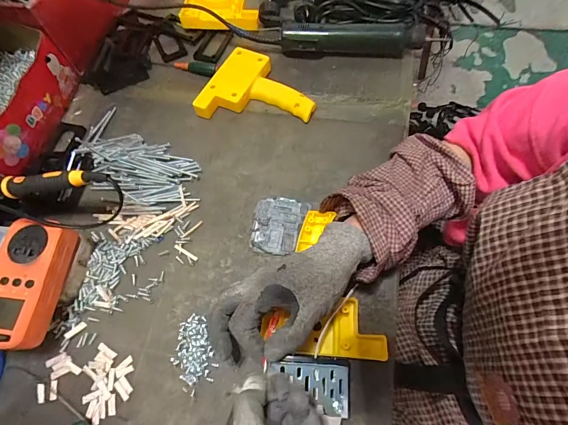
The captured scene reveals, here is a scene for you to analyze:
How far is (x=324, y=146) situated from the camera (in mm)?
450

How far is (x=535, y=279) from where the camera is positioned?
0.813ft

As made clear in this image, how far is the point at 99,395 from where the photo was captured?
0.345 metres

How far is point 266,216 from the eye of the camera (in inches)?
16.42

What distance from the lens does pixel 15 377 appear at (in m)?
0.360

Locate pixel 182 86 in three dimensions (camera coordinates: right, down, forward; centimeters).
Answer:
(-15.6, -19.5, 51.4)

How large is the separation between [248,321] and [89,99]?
0.445m

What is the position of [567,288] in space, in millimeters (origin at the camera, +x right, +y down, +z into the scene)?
(193, 52, 228)

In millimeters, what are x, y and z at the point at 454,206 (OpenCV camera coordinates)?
(196, -7, 383)

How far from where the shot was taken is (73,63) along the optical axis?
517 millimetres

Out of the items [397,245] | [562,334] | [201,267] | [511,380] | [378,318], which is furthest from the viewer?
[201,267]

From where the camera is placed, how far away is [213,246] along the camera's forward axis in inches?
16.04

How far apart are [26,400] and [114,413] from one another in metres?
0.098

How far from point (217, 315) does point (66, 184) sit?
0.709 ft

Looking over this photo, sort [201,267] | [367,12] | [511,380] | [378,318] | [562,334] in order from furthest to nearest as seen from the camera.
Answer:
[367,12] > [201,267] > [378,318] > [511,380] > [562,334]

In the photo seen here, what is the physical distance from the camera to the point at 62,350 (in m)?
0.364

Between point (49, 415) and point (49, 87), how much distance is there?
0.413 m

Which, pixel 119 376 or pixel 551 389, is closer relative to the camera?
pixel 551 389

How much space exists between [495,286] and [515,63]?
162.1cm

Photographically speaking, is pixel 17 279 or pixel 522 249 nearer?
pixel 522 249

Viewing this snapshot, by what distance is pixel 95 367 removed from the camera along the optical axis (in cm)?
35.6

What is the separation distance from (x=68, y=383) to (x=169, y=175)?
0.259 m

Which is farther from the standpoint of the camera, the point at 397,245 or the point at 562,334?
the point at 397,245
